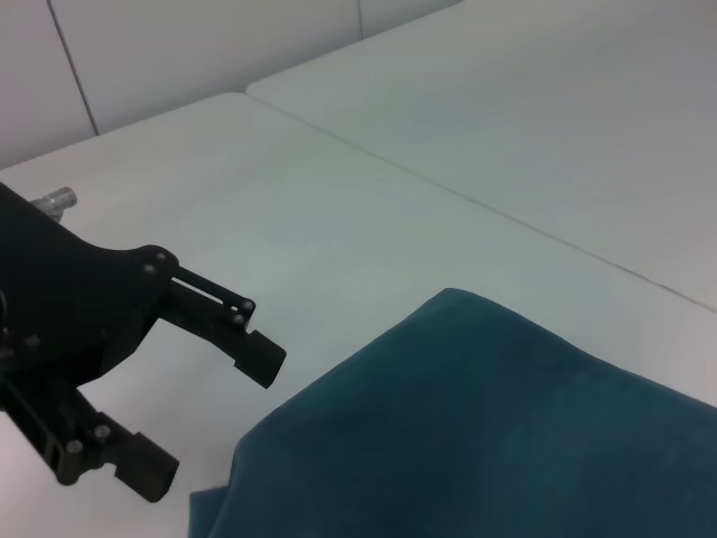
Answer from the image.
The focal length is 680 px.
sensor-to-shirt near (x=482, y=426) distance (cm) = 35.6
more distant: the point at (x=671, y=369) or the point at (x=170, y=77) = point at (x=170, y=77)
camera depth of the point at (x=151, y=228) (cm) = 58.5
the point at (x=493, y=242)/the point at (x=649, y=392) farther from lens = point at (x=493, y=242)
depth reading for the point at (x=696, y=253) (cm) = 45.7
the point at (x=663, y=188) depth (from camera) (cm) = 52.7
